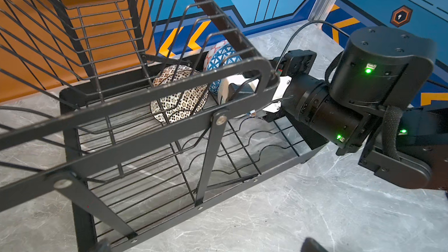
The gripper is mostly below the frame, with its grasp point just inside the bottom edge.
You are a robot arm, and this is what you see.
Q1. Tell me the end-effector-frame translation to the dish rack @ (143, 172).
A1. 113 millimeters left, 125 millimeters down, 234 millimeters forward

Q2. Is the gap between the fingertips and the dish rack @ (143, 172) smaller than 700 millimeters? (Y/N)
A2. Y

